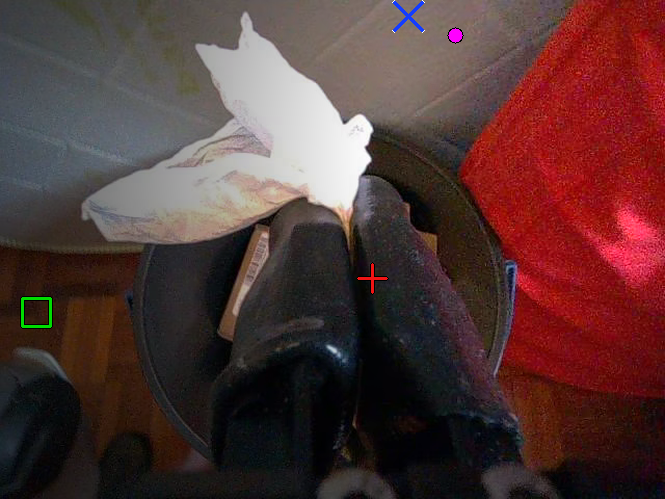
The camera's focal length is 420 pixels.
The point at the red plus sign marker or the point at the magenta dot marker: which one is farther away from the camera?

the point at the magenta dot marker

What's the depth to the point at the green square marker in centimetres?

64.6cm

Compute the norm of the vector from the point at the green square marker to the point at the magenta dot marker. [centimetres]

69.3cm

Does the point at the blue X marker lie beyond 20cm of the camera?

yep

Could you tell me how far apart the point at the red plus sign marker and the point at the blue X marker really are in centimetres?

26.1cm

